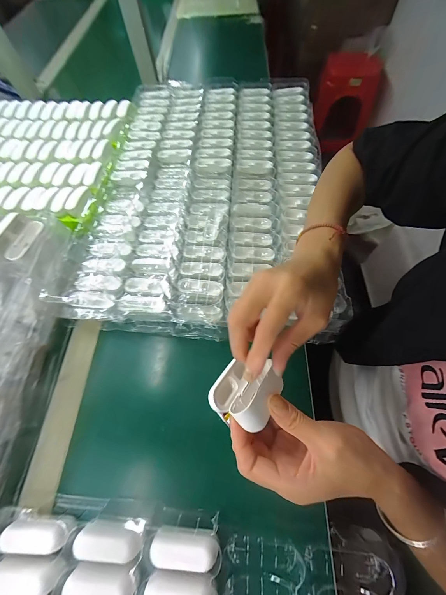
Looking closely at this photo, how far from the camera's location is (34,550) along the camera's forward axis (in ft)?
0.757

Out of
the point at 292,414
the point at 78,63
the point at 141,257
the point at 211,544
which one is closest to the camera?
the point at 292,414

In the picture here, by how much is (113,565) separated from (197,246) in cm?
37.3

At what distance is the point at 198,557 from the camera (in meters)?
0.224

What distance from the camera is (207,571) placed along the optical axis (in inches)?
8.68

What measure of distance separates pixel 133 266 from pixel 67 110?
51.6cm

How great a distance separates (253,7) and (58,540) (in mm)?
1529

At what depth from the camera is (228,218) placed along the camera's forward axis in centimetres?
35.7

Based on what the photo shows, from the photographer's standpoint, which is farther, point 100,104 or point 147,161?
point 100,104

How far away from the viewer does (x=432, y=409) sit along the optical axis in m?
0.232

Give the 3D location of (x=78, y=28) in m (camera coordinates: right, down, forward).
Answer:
(-0.695, -1.297, 1.164)

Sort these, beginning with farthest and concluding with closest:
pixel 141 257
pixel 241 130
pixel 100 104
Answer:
pixel 100 104
pixel 241 130
pixel 141 257

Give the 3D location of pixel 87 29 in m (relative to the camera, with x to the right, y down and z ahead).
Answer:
(-0.647, -1.277, 1.152)

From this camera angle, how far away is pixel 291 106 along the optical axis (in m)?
0.524

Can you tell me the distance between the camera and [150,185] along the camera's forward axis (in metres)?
0.441

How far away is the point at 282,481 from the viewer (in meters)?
0.190

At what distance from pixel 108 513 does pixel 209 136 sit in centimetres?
60.2

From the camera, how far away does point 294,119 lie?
50.9cm

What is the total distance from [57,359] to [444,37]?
3.494ft

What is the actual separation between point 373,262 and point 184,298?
106.5 cm

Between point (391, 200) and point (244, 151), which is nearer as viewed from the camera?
point (391, 200)

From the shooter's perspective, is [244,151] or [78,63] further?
[78,63]

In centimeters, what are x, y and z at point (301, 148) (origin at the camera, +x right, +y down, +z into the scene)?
(15.2, -28.9, 46.8)
